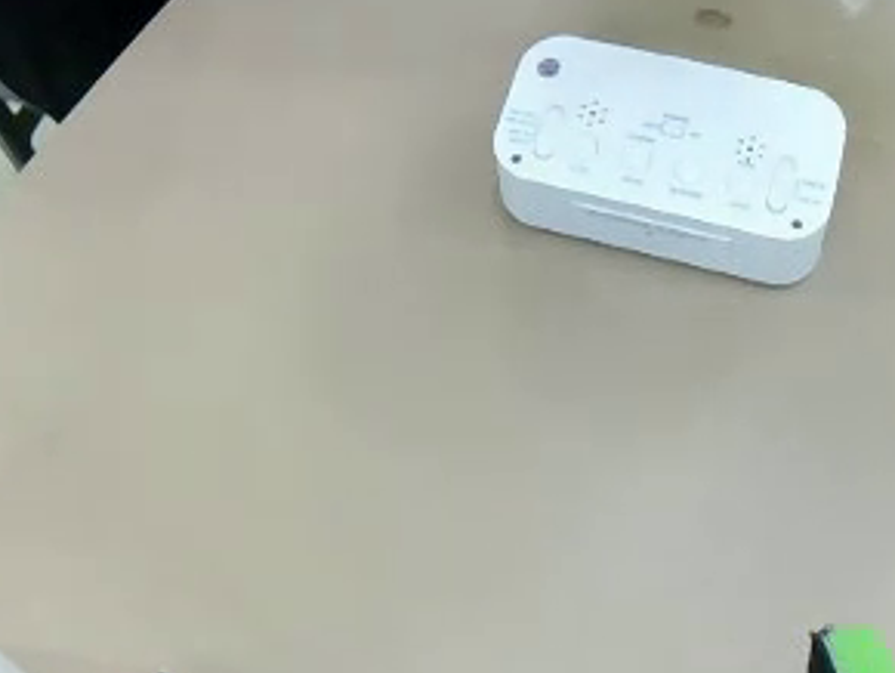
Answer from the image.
check: width of the bare clock < 5 centimeters?
A. Yes
B. No
-> B. No
please estimate depth for the bare clock
A. 72.7 centimeters
B. 42.4 centimeters
-> B. 42.4 centimeters
Tell me the actual length of the bare clock.
A. 25.0 centimeters
B. 13.6 centimeters
-> B. 13.6 centimeters
